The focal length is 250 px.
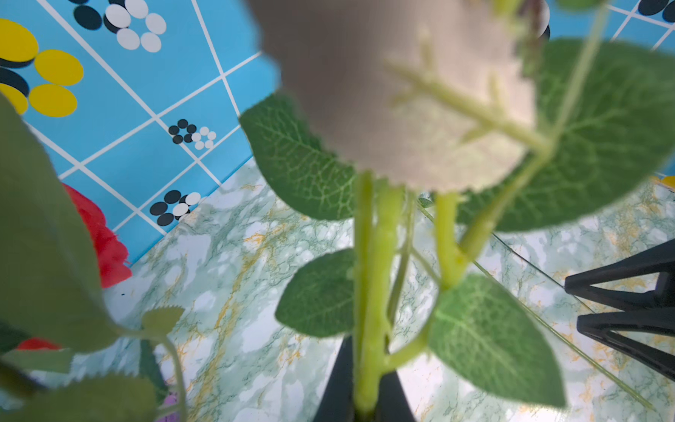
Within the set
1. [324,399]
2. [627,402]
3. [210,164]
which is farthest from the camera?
[210,164]

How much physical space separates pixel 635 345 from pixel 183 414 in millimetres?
468

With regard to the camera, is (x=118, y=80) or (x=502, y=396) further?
(x=118, y=80)

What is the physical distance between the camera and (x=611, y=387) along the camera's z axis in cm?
29.5

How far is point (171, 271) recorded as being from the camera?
1.438 ft

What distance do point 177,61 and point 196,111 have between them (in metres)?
0.070

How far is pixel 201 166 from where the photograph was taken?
466 mm

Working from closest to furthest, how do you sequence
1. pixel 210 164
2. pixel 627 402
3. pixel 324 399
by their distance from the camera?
pixel 324 399
pixel 627 402
pixel 210 164

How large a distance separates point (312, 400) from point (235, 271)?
20.7 centimetres

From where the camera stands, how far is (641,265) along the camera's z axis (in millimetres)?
165

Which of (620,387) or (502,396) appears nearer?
(502,396)

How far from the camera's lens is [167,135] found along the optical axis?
39.6 cm

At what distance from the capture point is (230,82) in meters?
0.419

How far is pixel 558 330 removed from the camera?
0.326 metres

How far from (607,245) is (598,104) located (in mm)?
487

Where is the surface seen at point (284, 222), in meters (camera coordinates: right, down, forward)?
(-0.088, 0.016, 0.448)

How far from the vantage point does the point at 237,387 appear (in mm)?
358

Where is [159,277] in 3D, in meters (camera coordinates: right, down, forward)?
(-0.281, 0.098, 0.436)

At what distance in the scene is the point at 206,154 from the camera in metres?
0.459

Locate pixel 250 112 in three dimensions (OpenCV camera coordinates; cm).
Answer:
(-2.6, -2.9, 8.0)

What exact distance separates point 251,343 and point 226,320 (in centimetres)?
5.2

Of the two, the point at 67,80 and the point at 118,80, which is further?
the point at 118,80

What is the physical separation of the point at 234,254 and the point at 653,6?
710mm
